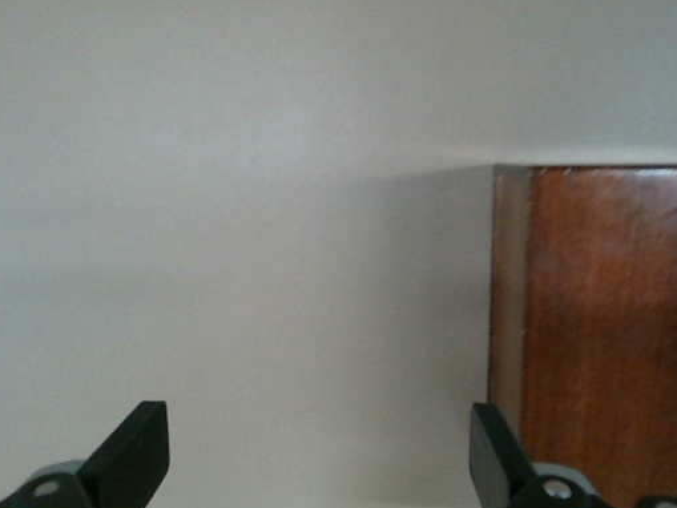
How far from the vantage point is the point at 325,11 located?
54.4cm

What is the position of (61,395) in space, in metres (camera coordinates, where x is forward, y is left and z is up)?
(0.689, 0.363, -0.186)

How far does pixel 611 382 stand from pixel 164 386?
0.52 meters

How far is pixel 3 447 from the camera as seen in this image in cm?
72.0

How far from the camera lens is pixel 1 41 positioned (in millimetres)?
618

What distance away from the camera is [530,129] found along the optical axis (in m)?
0.53

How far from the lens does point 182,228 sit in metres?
0.62

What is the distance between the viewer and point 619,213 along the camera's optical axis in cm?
32.9

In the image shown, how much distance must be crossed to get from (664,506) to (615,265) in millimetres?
266

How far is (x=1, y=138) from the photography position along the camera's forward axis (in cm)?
64.1

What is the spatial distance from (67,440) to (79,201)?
32.2 cm

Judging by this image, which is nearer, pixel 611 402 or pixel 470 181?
pixel 611 402

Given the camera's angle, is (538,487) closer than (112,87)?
Yes

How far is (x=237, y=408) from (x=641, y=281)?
48.2 centimetres

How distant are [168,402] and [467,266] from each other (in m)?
0.41

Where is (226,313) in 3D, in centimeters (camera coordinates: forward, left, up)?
(62.6, 13.4, -7.1)

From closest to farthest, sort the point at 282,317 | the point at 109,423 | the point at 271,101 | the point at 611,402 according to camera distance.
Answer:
1. the point at 611,402
2. the point at 271,101
3. the point at 282,317
4. the point at 109,423

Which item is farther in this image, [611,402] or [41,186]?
[41,186]

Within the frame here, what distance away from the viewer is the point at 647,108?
503mm

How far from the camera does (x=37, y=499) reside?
0.11 meters

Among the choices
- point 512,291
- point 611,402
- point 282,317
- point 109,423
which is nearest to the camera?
point 611,402

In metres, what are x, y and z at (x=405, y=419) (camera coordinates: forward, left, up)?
(0.607, -0.078, -0.193)

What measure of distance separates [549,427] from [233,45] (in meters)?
0.49
